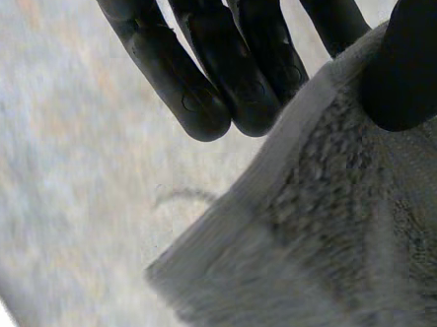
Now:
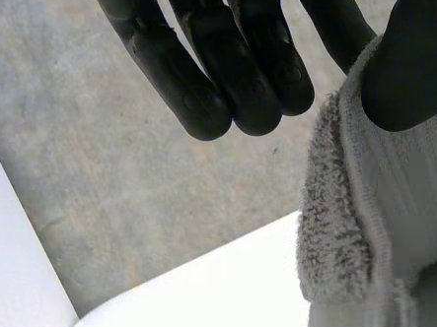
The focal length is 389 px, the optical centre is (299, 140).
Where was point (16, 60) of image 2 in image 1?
[3, 184]
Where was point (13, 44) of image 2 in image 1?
out of view
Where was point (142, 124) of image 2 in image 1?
[132, 232]
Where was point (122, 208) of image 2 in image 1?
[118, 315]
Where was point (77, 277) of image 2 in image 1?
out of view
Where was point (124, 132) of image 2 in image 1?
[115, 242]
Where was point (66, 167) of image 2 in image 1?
[60, 282]
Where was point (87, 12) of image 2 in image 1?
[70, 130]
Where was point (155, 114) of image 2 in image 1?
[144, 221]
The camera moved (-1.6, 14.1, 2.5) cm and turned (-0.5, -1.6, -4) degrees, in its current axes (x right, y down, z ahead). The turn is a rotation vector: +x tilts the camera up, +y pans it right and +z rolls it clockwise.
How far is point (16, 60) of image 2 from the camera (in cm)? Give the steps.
Same point in image 1: (3, 184)
Lens distortion: small
Corrected for the turn = (3, 184) rotated by (0.5, 1.6, 4) degrees = (18, 160)
Shift in y = 160 − 60 = 100 px
Pixels from centre = 160 − 140 = 20 px
Depth = (focal length × move down − pixels from centre × move ahead) ÷ shift = (389 × 14.1 − 20 × 2.5) ÷ 100 = (5484.9 − 50) ÷ 100 = 5434.9 ÷ 100 = 54.3 cm
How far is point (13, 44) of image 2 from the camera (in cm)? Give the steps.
Same point in image 1: out of view, so can't triangulate
Depth by eye ≈ 53.2 cm
